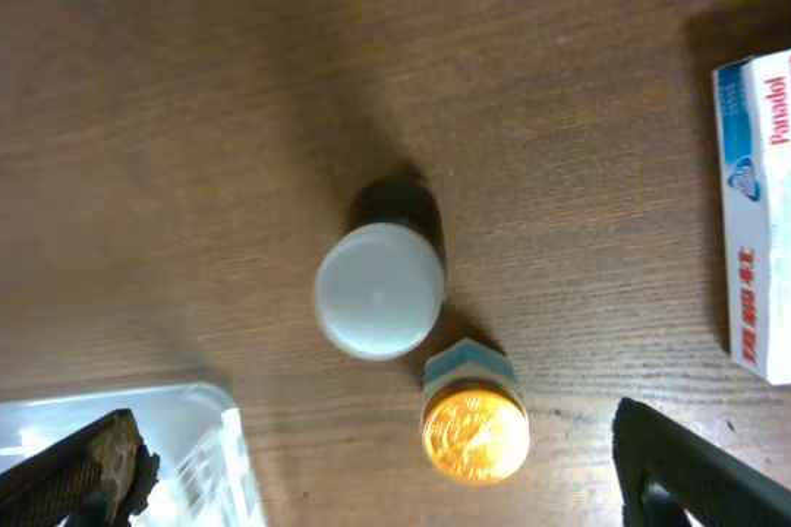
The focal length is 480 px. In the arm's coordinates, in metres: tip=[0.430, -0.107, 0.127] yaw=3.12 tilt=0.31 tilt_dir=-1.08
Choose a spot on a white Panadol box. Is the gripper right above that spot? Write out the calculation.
White Panadol box: at (777, 205)
Where the gripper would land: (401, 290)
Gap right in the picture ≈ 0.135 m
Gap up in the picture ≈ 0.044 m
Picture right, in the arm's axes = (cos(yaw), sin(yaw)) = (cos(3.12), sin(3.12)) = (-1.000, 0.022)
Picture up, in the arm's axes = (-sin(yaw), cos(yaw)) = (-0.022, -1.000)
Move = gap right * picture right + gap up * picture up = 0.135 * (-1.000, 0.022) + 0.044 * (-0.022, -1.000) = (-0.136, -0.041) m
New position = tip + move = (0.430, -0.107) + (-0.136, -0.041) = (0.294, -0.148) m
Length of the move = sqrt((-0.136)^2 + (-0.041)^2) = 0.142 m
Lined up (within 0.02 m)? 0.142 >= 0.02, so no
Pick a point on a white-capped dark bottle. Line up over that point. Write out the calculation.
White-capped dark bottle: at (381, 287)
Where the gripper would land: (401, 290)
Gap right in the picture ≈ 0.001 m
Gap up in the picture ≈ 0.026 m
Picture right, in the arm's axes = (cos(yaw), sin(yaw)) = (cos(3.12), sin(3.12)) = (-1.000, 0.022)
Picture up, in the arm's axes = (-sin(yaw), cos(yaw)) = (-0.022, -1.000)
Move = gap right * picture right + gap up * picture up = 0.001 * (-1.000, 0.022) + 0.026 * (-0.022, -1.000) = (-0.002, -0.026) m
New position = tip + move = (0.430, -0.107) + (-0.002, -0.026) = (0.428, -0.133) m
Length of the move = sqrt((-0.002)^2 + (-0.026)^2) = 0.026 m
Already lined up (within 0.02 m)? 0.026 >= 0.02, so no
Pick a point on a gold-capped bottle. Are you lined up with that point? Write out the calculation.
Gold-capped bottle: at (475, 425)
Where the gripper would land: (401, 290)
Gap right in the picture ≈ 0.032 m
Gap up in the picture ≈ -0.038 m
Picture right, in the arm's axes = (cos(yaw), sin(yaw)) = (cos(3.12), sin(3.12)) = (-1.000, 0.022)
Picture up, in the arm's axes = (-sin(yaw), cos(yaw)) = (-0.022, -1.000)
Move = gap right * picture right + gap up * picture up = 0.032 * (-1.000, 0.022) + (-0.038) * (-0.022, -1.000) = (-0.031, 0.039) m
New position = tip + move = (0.430, -0.107) + (-0.031, 0.039) = (0.399, -0.068) m
Length of the move = sqrt((-0.031)^2 + 0.039^2) = 0.050 m
Lined up (within 0.02 m)? 0.050 >= 0.02, so no
